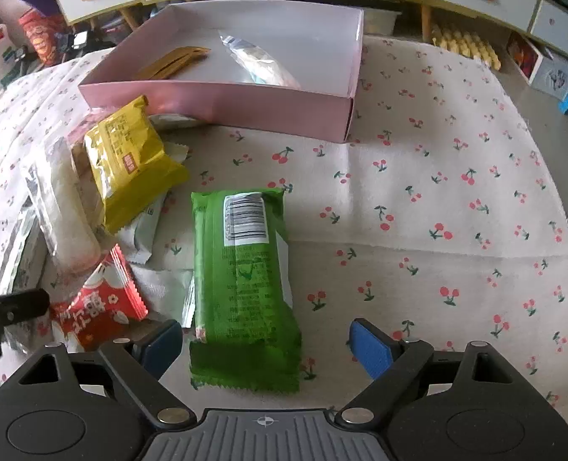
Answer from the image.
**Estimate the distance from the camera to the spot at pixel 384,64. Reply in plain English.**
That's 11.7 in.

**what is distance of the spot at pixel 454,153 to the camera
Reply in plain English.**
Close to 9.0 in.

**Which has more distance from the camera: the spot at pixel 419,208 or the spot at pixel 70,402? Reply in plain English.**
It's the spot at pixel 419,208.

